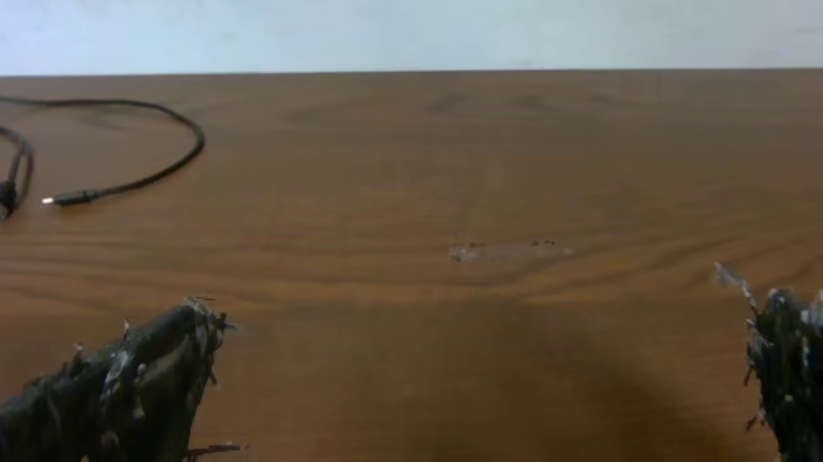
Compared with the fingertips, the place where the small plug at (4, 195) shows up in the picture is higher.
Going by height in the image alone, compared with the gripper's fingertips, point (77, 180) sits higher.
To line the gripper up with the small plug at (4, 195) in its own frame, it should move 33.5 centimeters left and 11.2 centimeters down.
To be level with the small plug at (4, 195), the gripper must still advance 26.5 centimeters.
